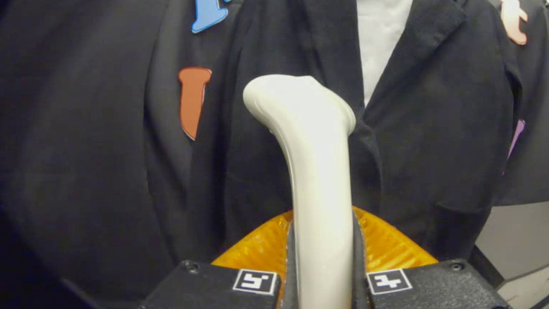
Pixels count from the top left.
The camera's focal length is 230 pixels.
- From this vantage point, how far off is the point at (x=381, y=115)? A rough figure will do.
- 200 mm
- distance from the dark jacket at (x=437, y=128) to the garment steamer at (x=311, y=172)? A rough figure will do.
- 168 mm
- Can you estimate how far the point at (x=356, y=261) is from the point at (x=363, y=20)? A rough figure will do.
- 269 mm
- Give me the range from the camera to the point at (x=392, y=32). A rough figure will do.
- 204 mm
